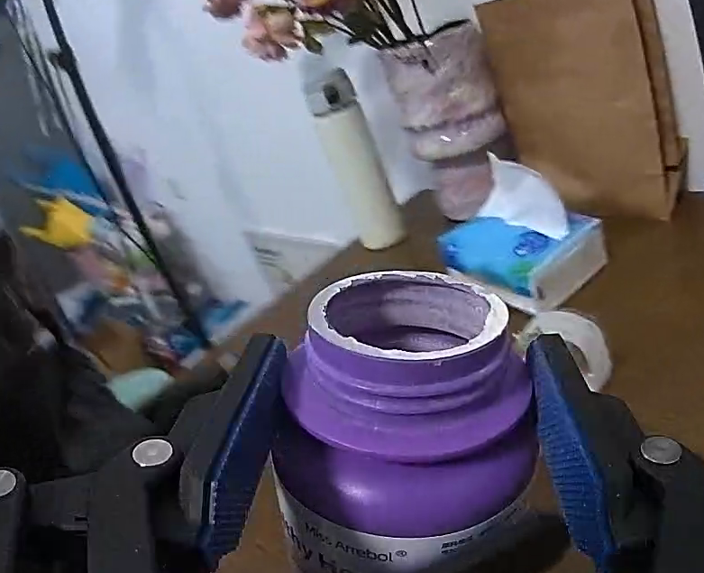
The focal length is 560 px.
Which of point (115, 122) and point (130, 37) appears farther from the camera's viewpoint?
point (115, 122)

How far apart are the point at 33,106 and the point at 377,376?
292.8 cm

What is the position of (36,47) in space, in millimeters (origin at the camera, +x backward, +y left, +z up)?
(-2310, 1652, 1134)

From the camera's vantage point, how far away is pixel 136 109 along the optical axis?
1.642 m

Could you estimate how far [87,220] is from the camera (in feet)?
7.373

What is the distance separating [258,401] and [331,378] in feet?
0.049

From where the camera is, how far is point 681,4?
427 millimetres

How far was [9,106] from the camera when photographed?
7.514 feet

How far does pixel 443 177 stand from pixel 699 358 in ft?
1.339

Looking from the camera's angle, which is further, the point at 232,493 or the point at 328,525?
the point at 328,525

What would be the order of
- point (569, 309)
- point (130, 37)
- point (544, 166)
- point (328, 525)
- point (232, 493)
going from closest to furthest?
1. point (232, 493)
2. point (328, 525)
3. point (569, 309)
4. point (544, 166)
5. point (130, 37)

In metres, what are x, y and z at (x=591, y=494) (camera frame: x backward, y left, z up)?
(-0.075, -0.035, -0.033)

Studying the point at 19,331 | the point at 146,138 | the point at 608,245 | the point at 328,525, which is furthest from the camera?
the point at 146,138

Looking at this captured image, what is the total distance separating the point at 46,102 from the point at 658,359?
2885mm

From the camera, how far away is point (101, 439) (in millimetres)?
162

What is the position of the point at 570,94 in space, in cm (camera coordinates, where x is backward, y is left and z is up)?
(-52.5, -22.9, 19.8)

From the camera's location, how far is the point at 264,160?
48.02 inches

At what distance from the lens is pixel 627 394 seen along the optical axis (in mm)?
355

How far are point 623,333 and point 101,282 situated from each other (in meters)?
2.334

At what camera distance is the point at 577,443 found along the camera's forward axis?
0.084 meters

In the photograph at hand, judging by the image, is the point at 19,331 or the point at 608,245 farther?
the point at 608,245

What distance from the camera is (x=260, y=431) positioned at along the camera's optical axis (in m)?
0.101

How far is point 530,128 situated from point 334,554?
1.911 ft
